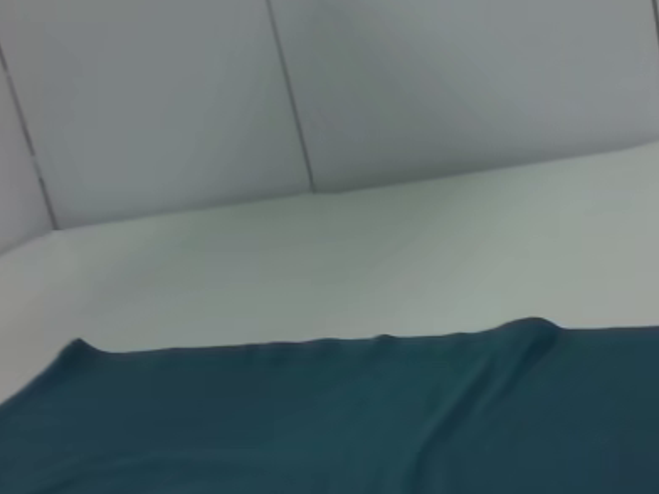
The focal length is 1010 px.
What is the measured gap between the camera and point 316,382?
62.6 centimetres

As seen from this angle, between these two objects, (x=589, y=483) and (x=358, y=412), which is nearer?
(x=589, y=483)

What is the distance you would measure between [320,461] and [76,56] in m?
0.79

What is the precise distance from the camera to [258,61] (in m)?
1.10

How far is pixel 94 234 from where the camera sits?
1240 mm

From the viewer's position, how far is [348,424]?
0.56 m

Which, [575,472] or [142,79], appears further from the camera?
[142,79]

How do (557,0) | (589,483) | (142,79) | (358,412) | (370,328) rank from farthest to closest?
(142,79), (557,0), (370,328), (358,412), (589,483)

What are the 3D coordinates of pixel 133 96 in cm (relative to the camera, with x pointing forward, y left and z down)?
(117.6, 22.7, -17.5)

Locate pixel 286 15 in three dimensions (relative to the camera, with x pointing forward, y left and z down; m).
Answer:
(1.065, 0.045, -0.244)

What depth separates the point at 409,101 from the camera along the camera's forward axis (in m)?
1.06

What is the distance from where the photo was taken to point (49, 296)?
100.7 cm

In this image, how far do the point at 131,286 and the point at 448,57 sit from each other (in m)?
0.39

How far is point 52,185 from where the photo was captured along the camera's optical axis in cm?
127.2

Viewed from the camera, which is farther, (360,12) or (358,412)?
(360,12)

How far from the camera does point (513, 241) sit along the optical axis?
807 mm

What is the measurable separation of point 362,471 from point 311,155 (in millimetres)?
652

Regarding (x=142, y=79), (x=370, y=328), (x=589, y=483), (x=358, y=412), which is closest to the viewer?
(x=589, y=483)

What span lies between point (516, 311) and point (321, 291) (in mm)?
190

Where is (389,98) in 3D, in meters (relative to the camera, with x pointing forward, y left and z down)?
(1.062, -0.063, -0.156)

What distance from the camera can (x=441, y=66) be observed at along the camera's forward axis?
102.8 centimetres

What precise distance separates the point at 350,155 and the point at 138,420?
0.53 m

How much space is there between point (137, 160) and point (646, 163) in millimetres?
589
